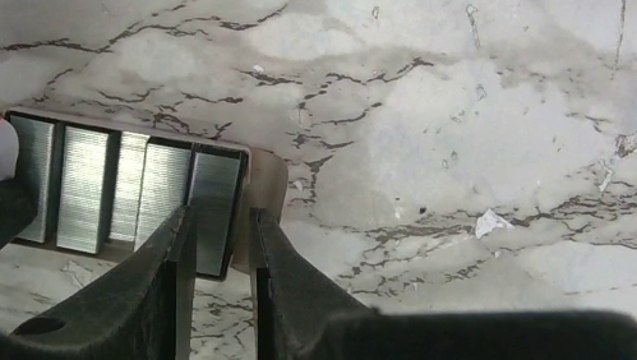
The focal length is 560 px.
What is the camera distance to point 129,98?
0.485 feet

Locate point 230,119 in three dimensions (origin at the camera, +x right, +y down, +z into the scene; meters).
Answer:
(-0.025, -0.017, 0.152)

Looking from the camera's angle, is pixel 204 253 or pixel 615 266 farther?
pixel 615 266

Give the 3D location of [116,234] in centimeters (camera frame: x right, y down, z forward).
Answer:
(-5.8, 1.6, 15.3)

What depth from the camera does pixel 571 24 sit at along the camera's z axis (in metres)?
0.152

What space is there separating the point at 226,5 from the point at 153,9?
20 millimetres

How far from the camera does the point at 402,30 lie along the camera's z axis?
5.86 inches

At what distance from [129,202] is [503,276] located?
112mm

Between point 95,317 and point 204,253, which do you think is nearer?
point 95,317

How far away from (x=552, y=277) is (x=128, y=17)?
0.473ft

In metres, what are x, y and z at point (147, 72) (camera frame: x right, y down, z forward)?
(-0.047, -0.030, 0.146)

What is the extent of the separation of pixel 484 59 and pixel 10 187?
13.1 centimetres

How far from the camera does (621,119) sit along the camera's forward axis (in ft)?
0.532

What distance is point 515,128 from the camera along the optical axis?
0.160m

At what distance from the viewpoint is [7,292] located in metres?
0.164

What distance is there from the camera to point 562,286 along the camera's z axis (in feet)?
0.584

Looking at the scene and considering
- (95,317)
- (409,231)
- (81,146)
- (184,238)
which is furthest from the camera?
(409,231)

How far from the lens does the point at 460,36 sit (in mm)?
151

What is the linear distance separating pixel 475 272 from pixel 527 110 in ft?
0.164

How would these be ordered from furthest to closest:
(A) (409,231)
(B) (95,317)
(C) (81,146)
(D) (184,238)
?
1. (A) (409,231)
2. (C) (81,146)
3. (D) (184,238)
4. (B) (95,317)

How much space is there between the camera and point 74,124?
0.143 meters

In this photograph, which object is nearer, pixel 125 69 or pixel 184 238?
pixel 184 238

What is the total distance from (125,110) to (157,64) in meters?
0.016
